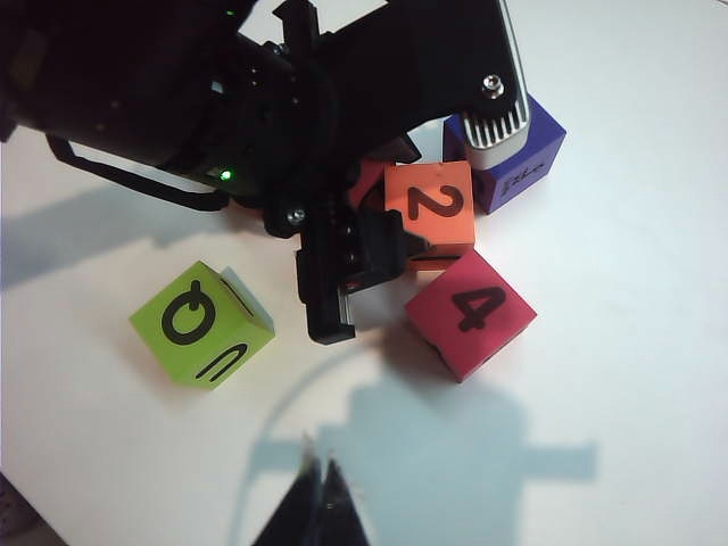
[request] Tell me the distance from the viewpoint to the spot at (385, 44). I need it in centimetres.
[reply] About 18.8 cm.
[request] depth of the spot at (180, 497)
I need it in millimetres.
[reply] Roughly 313 mm from the viewpoint.
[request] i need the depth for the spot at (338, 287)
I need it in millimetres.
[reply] Its depth is about 208 mm.
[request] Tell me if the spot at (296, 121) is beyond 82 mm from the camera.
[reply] Yep.
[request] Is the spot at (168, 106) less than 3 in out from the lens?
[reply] Nope.
